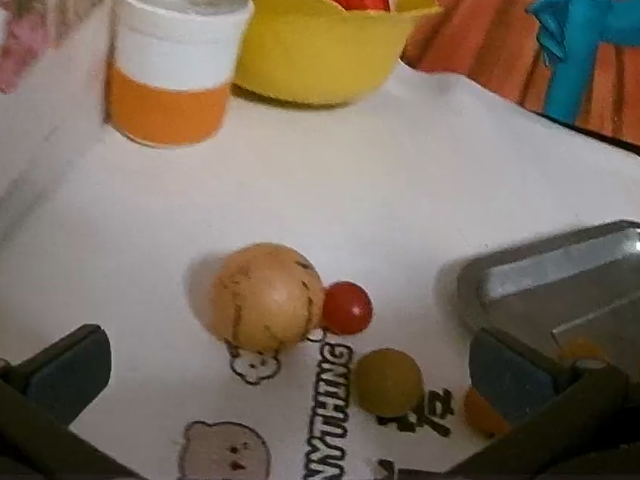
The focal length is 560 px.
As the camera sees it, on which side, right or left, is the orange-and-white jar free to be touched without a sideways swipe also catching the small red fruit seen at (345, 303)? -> left
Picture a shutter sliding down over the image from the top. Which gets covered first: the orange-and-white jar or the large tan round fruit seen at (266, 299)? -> the orange-and-white jar
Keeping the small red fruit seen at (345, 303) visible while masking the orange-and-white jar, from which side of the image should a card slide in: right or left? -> left
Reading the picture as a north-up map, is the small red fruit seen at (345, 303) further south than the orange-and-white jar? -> yes
